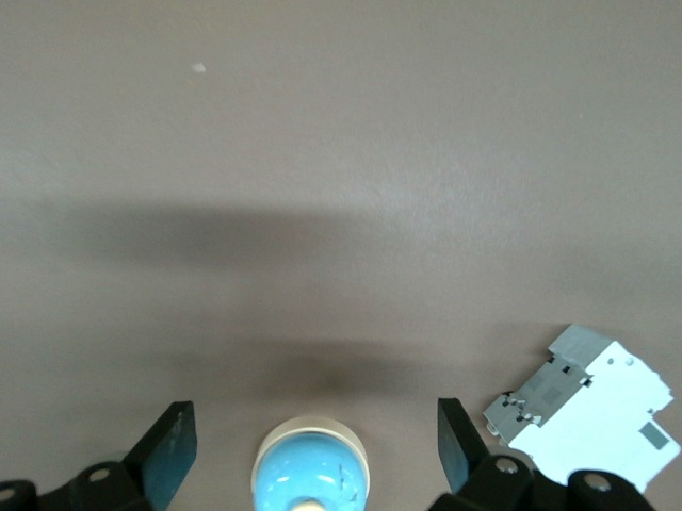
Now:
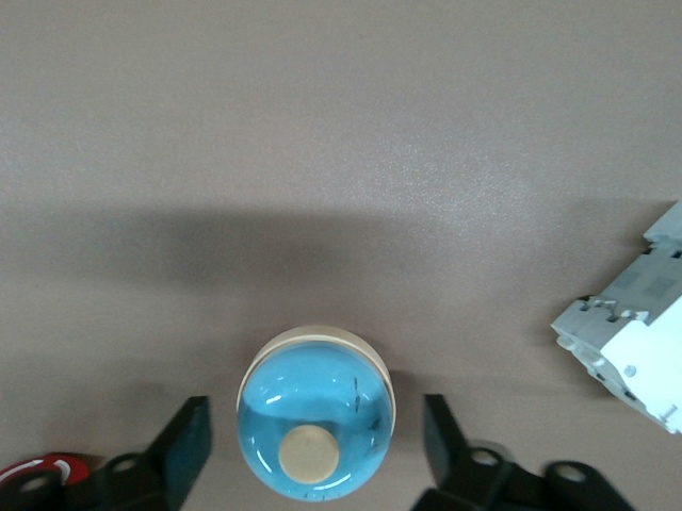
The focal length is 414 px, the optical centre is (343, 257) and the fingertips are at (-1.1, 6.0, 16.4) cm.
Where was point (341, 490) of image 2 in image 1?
out of view
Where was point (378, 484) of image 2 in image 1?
out of view
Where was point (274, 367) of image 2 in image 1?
[282, 453]
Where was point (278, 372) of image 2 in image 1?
[285, 456]
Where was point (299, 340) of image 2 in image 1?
[300, 430]
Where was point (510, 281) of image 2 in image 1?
[453, 376]
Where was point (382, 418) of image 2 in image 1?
[359, 492]
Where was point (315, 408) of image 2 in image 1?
[312, 486]
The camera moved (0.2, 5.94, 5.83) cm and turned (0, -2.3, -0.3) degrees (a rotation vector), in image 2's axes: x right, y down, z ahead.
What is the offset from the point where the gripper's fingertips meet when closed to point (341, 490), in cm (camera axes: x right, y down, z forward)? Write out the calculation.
Match in image 1: out of view, so can't triangulate
Depth ~ 14.5 cm
Right of the camera = (x - centre x) * depth / focal length = (341 - 343) * 14.5 / 414 = -0.1 cm
Down from the camera = (y - centre y) * depth / focal length = (490 - 257) * 14.5 / 414 = 8.2 cm
From the fingertips = (right, down, depth) - fingertips = (-0.1, 8.2, 14.5) - (-1.1, 6.0, 16.4) = (1.0, 2.2, -1.9) cm
Between the fingers? no
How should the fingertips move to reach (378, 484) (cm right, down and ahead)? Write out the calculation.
Match in image 1: out of view, so can't triangulate
Depth ~ 17.7 cm
Right of the camera ~ 1.5 cm
Down from the camera ~ 9.9 cm
From the fingertips = (right, down, depth) - fingertips = (1.5, 9.9, 17.7) - (-1.1, 6.0, 16.4) = (2.6, 3.9, 1.3) cm
Between the fingers? no
